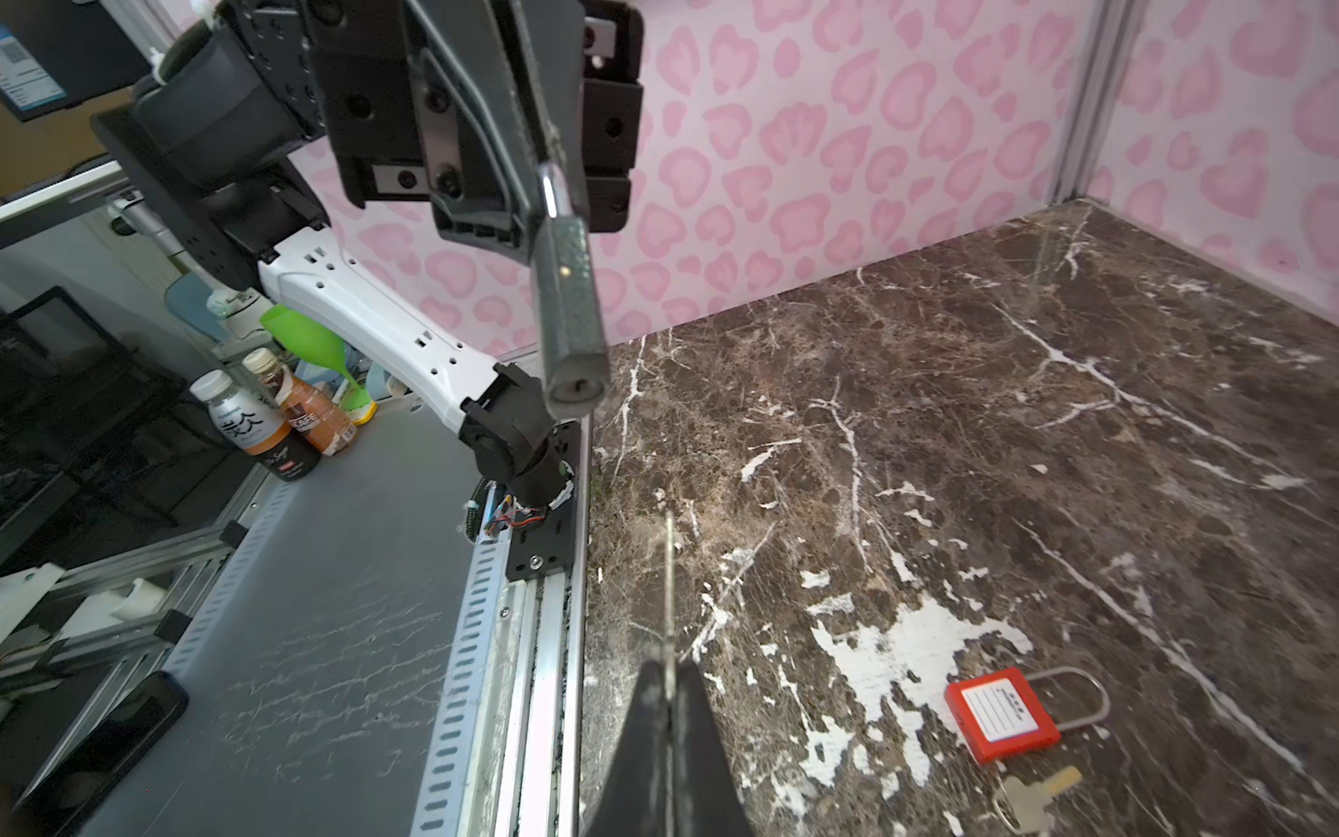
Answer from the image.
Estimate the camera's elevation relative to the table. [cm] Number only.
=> 37.8
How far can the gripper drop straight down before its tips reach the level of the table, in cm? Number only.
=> 28.1
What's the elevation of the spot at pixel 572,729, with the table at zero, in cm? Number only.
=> 0.0
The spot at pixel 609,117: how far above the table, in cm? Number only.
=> 34.2
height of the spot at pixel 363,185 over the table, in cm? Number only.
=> 35.2
